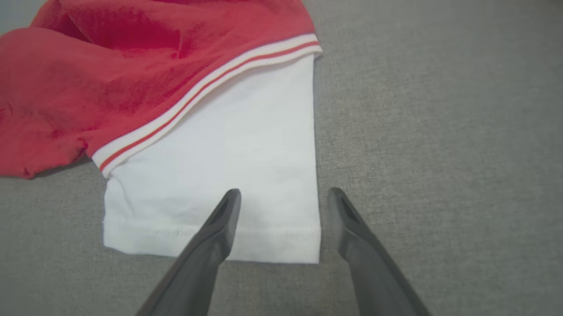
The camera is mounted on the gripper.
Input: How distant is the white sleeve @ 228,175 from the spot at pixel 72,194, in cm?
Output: I get 12.6 cm.
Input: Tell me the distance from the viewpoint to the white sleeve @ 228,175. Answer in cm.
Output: I'd say 12.4 cm.
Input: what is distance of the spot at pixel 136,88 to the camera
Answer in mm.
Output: Maybe 141 mm.
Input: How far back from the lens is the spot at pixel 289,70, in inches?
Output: It's roughly 5.3 in from the lens.
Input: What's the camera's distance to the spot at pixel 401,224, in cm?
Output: Somewhere near 9.6 cm.
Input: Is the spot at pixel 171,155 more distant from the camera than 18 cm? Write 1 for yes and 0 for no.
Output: 0
